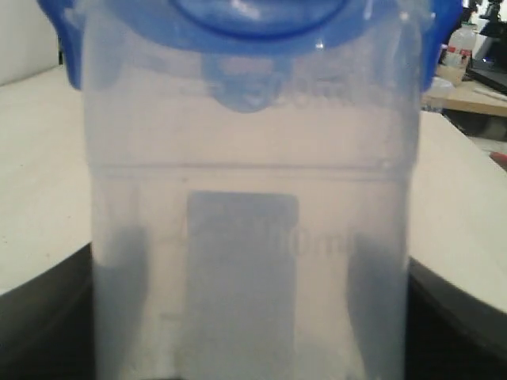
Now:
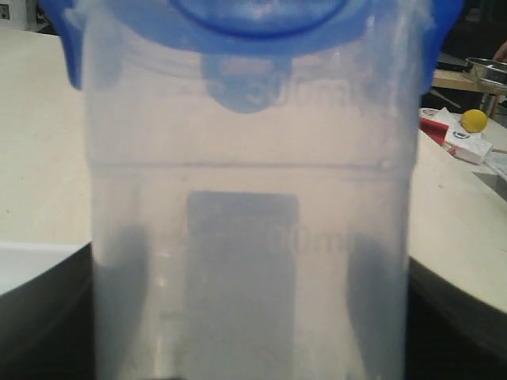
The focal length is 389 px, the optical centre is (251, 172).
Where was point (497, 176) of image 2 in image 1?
out of view
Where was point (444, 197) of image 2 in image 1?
out of view
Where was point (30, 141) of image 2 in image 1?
[86, 175]
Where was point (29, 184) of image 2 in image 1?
[76, 224]
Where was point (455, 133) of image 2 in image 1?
out of view
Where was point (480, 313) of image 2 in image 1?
on the gripper
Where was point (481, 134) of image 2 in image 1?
out of view
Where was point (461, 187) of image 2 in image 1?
out of view
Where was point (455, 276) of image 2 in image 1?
out of view
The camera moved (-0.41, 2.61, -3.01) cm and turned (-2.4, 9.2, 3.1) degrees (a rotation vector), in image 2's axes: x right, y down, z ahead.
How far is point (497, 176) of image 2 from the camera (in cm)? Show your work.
Same point in image 1: out of view, so can't triangulate
Estimated depth ~ 73.0 cm
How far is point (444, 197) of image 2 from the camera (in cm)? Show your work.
Same point in image 1: out of view, so can't triangulate
Estimated depth ~ 38.2 cm
